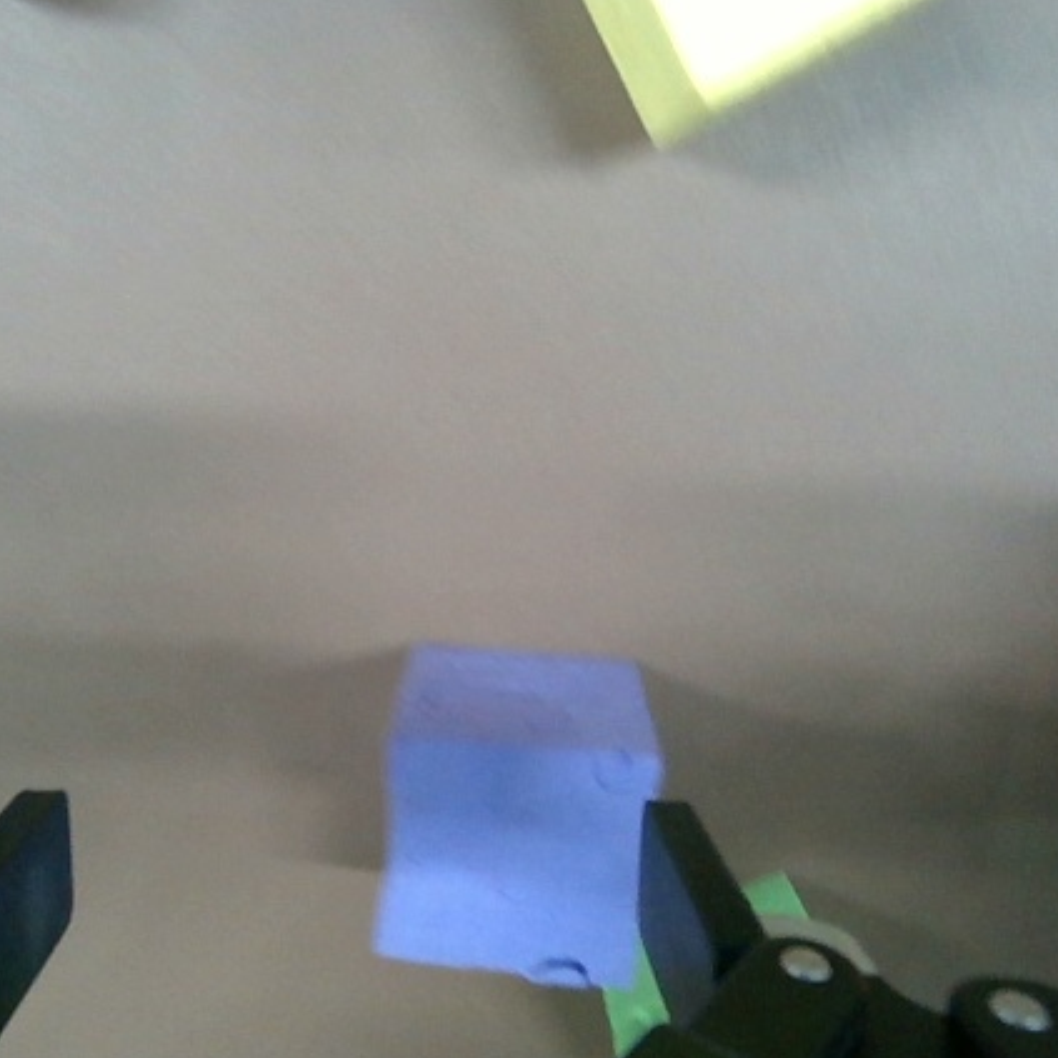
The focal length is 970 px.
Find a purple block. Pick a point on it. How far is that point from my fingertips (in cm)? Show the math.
Where the fingertips would meet: pixel (357, 849), depth ≈ 16.4 cm
Purple block: pixel (516, 809), depth ≈ 21.1 cm
Ahead = object depth − fingertip depth = 21.1 − 16.4 = 4.7 cm
Right of the fingertips ≈ 3.2 cm
Down from the fingertips ≈ 0.9 cm
Distance = √(ahead² + right² + down²) = √(4.7² + 3.2² + 0.9²) = 5.8 cm
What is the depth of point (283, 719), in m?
0.28
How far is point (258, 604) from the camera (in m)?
0.27
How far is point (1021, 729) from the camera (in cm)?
26.2
